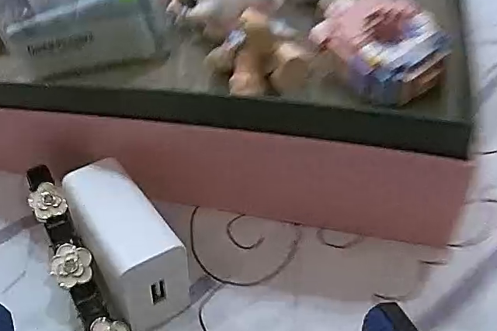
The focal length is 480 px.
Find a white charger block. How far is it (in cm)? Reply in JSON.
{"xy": [139, 256], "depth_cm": 14.1}
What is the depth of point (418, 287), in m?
0.145
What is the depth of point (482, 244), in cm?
14.6
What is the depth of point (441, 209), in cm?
13.6
